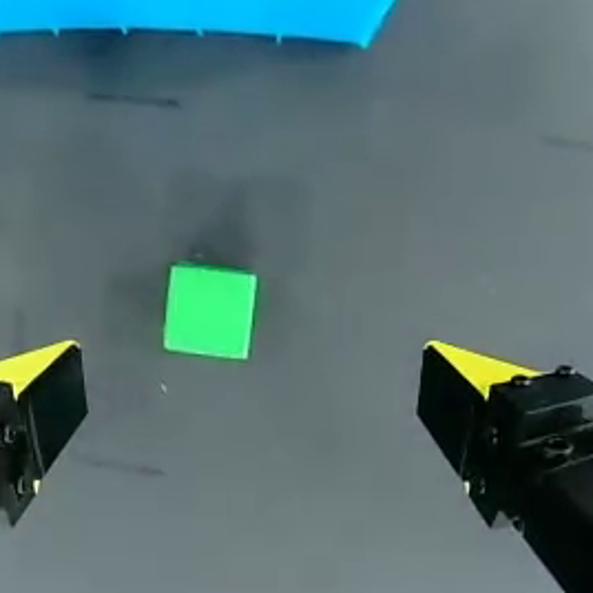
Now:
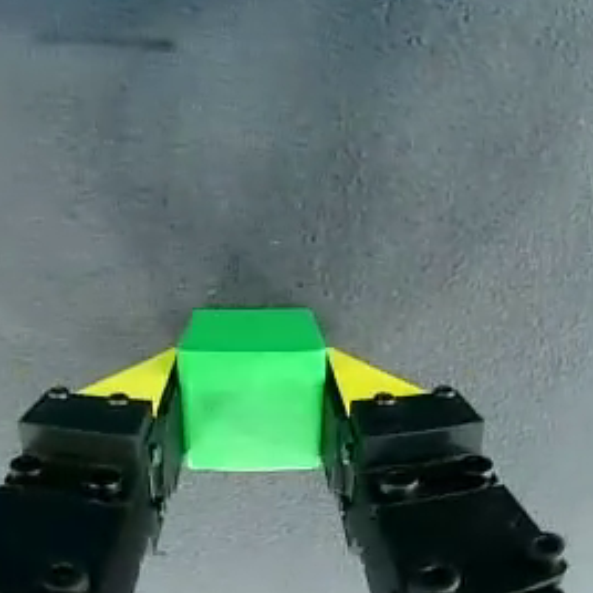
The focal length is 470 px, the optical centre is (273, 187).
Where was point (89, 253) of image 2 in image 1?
[120, 235]
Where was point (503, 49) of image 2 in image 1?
[389, 100]
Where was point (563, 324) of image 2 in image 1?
[450, 285]
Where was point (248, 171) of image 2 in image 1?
[224, 181]
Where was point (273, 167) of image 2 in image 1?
[239, 178]
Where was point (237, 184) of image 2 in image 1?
[217, 189]
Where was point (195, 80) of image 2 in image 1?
[191, 125]
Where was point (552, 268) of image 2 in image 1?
[435, 244]
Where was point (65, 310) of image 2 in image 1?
[99, 275]
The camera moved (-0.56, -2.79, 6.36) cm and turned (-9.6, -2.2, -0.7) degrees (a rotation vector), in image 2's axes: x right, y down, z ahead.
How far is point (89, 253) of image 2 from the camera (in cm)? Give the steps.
In image 1: (120, 235)
Lens distortion: too large to triangulate
Depth by eye ≈ 11.1 cm
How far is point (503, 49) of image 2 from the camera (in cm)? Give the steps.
In image 1: (389, 100)
Lens distortion: too large to triangulate
Depth by eye ≈ 10.7 cm
